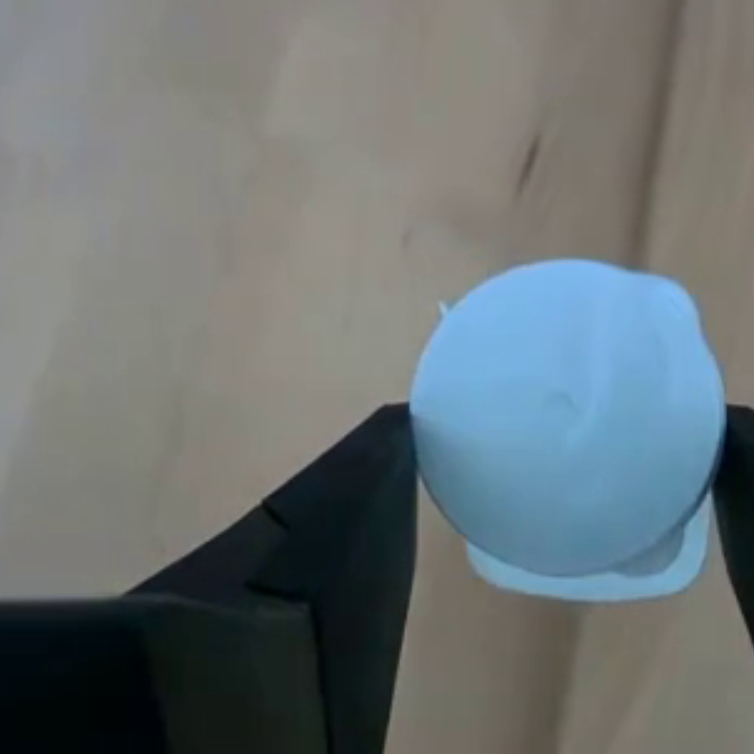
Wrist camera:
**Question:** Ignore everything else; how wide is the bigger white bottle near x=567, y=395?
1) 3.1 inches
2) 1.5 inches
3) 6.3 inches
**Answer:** 2

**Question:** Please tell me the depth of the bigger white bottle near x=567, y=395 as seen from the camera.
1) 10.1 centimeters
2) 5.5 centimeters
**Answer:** 1

